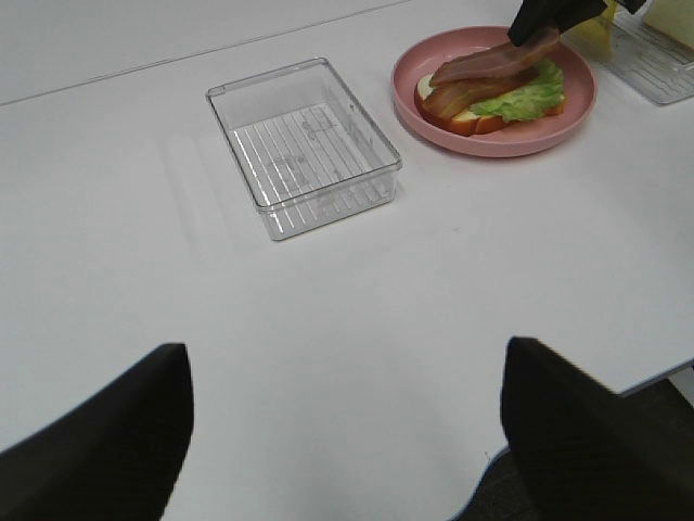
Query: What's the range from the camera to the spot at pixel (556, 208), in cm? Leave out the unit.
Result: 48.0
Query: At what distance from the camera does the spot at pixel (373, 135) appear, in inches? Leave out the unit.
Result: 19.6
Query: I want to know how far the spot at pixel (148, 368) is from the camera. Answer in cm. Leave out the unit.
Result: 10.2
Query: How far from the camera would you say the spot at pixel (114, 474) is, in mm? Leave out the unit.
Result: 83
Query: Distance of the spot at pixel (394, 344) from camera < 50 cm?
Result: Yes.
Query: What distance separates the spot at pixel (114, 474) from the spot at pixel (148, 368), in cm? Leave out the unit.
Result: 2.2
